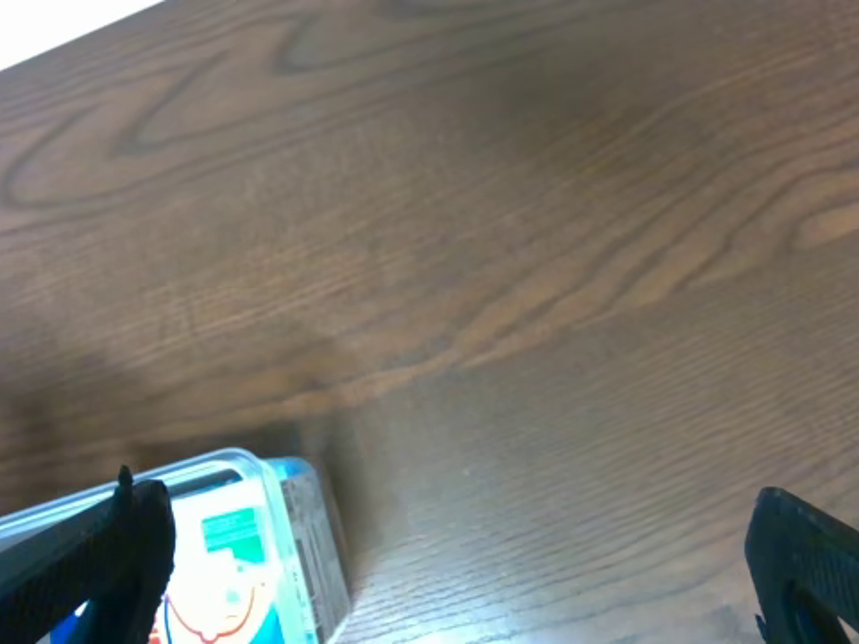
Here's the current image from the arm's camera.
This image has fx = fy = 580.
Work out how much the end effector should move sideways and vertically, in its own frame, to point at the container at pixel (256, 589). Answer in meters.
left 0.116 meters; down 0.204 meters

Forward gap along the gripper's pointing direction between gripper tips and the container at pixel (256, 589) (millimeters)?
162 millimeters

